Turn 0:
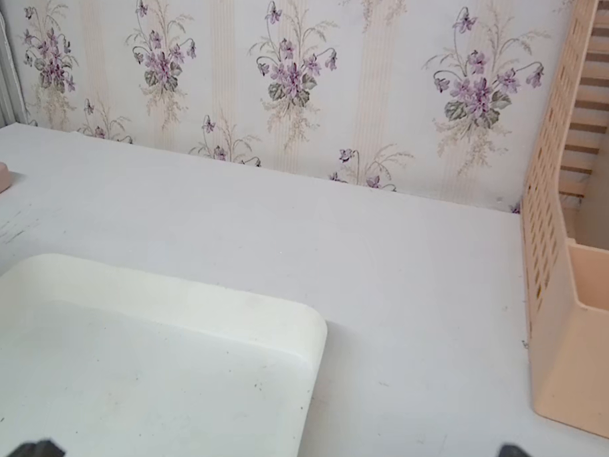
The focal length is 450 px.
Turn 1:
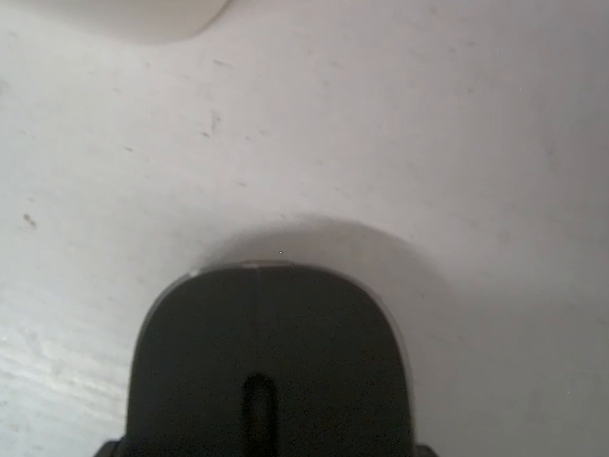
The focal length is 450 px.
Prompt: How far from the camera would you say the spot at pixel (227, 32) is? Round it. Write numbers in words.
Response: Ten centimetres

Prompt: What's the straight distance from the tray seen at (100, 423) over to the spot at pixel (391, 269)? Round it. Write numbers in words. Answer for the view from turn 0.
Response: Twenty-eight centimetres

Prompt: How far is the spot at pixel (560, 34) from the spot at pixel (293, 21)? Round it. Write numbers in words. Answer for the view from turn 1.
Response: Six centimetres

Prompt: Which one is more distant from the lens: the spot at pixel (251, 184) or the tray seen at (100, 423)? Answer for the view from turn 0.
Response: The spot at pixel (251, 184)

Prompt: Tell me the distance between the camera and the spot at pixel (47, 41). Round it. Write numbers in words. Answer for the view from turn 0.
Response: Seventy centimetres

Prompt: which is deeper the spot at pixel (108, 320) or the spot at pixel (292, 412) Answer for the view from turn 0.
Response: The spot at pixel (108, 320)

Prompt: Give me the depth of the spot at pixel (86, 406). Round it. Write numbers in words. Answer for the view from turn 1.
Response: Ten centimetres

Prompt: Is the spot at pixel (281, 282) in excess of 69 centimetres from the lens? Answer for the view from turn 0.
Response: No

